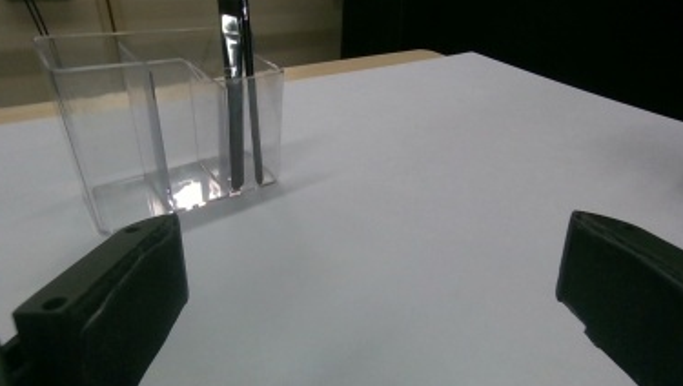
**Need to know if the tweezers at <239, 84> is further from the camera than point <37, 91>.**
no

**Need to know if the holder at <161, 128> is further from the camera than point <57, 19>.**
no

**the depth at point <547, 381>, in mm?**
About 191 mm from the camera.

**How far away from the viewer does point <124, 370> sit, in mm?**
Looks like 66 mm.

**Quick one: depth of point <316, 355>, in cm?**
It's roughly 18.7 cm from the lens.

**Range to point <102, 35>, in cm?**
About 23.1 cm.

